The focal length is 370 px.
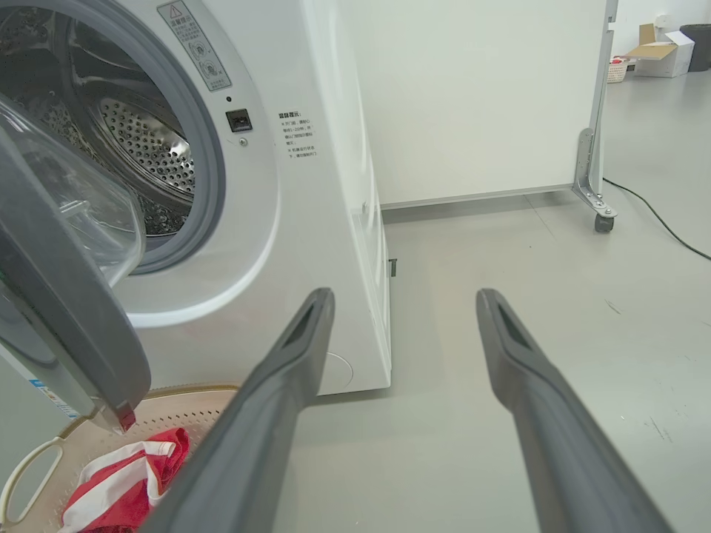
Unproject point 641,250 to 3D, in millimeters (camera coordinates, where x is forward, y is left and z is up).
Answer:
(778, -662, 40)

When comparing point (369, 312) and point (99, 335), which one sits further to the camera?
point (369, 312)

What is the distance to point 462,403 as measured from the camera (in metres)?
0.547

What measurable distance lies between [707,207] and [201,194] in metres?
1.202

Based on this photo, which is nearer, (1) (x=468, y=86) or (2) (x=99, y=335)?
(2) (x=99, y=335)

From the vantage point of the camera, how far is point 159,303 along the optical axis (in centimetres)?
50.7

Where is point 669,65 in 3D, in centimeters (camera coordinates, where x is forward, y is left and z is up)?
(243.5, -225.0, 146.2)

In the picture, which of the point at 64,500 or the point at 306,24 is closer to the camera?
the point at 306,24

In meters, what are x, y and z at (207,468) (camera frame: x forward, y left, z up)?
(0.060, 0.025, -0.034)

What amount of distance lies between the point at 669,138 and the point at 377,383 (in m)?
1.595

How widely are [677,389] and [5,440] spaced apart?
1159 mm

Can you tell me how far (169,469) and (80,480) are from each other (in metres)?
0.115

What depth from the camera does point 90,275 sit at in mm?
229

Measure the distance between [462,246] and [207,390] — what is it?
0.704m

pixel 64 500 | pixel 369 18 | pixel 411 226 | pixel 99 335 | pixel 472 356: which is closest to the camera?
pixel 99 335

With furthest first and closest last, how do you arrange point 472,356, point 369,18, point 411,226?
point 411,226 → point 369,18 → point 472,356

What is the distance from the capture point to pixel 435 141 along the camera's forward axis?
0.966 metres

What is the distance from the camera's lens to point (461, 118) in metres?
0.931

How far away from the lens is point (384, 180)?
103.2cm

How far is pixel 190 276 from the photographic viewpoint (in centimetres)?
48.4

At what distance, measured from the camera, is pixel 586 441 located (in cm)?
5.7

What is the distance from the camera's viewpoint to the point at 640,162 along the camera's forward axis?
120.2 centimetres

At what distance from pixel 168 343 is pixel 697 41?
374.0 cm
